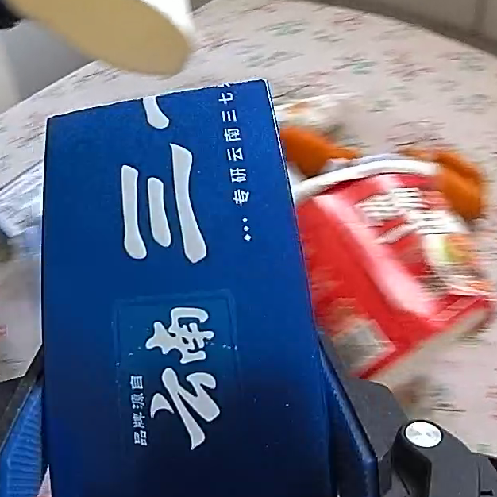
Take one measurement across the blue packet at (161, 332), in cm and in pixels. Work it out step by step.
True size ≈ 5.5 cm
Endpoints: (45, 347), (311, 314)
Size in pixels = √((311 − 45)² + (347 − 314)²) = 268 px
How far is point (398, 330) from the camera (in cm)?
15.9
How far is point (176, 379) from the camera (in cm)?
9.2
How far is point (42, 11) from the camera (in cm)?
17.9
